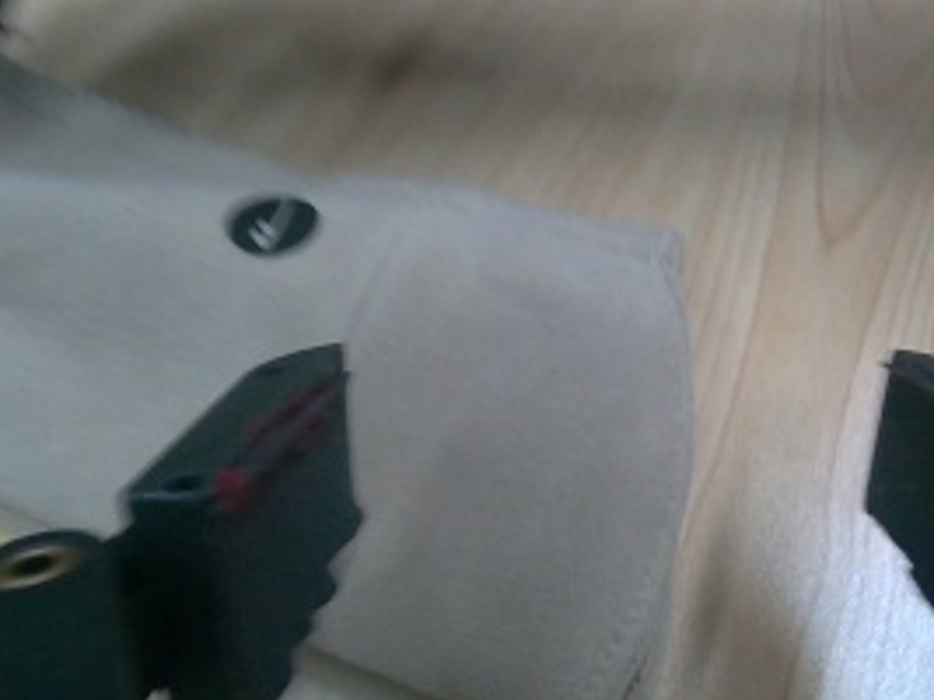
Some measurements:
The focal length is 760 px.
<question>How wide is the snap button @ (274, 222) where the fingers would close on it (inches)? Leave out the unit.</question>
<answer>0.5</answer>
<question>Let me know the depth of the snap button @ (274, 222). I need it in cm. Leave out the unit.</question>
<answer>10.7</answer>
